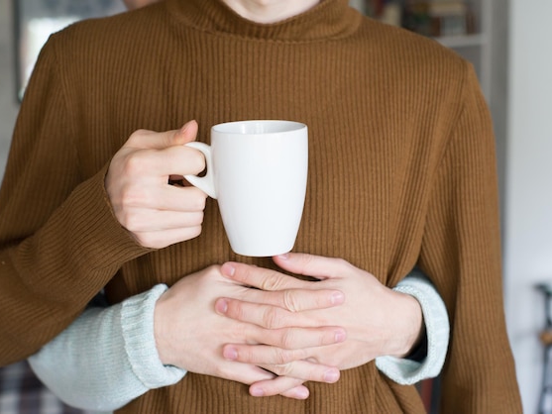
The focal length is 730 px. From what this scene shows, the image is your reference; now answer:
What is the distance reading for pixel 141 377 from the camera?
82 cm

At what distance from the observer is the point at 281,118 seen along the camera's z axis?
0.86 m

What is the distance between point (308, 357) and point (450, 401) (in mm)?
278

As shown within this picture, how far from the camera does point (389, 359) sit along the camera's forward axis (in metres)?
0.91

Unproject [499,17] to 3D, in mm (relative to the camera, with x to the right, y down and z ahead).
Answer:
(791, -670, 2558)

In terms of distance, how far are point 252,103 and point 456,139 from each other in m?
0.26

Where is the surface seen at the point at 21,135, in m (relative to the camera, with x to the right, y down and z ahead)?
(-0.32, -0.09, 0.92)

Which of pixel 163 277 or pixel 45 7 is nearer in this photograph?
pixel 163 277

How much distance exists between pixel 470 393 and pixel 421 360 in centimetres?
8

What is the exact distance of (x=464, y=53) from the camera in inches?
112

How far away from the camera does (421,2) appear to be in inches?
116

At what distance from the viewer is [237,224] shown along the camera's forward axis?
2.29 feet

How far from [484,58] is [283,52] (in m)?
1.95

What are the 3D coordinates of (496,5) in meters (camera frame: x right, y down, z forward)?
(0.79, -0.72, 2.59)

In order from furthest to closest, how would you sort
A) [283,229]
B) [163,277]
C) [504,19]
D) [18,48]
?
1. [18,48]
2. [504,19]
3. [163,277]
4. [283,229]

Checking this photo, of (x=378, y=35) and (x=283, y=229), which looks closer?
(x=283, y=229)

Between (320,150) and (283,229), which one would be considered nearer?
(283,229)

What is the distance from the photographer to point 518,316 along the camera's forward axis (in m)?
2.66

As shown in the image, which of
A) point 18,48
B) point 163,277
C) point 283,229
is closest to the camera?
point 283,229

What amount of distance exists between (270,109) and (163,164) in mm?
233

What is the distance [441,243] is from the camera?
0.94 meters

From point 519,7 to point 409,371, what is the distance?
6.28 ft

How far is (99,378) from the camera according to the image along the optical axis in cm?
85
